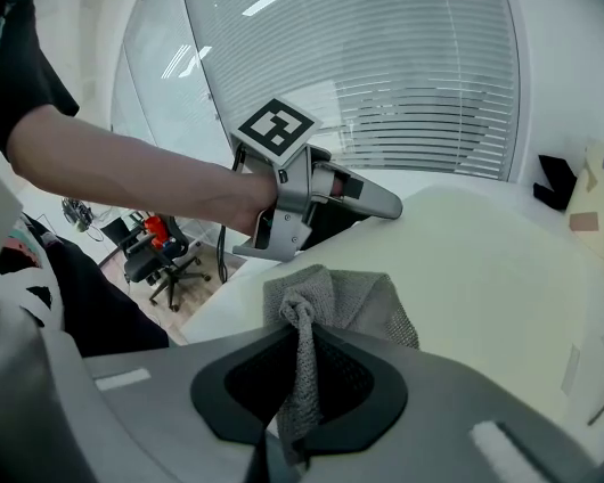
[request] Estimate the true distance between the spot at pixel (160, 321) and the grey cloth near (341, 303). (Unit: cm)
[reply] 181.2
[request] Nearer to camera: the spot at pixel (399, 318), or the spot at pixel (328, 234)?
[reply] spot at pixel (399, 318)
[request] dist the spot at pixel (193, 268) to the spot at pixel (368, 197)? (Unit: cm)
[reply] 202.8
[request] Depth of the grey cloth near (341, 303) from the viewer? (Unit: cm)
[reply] 12.1
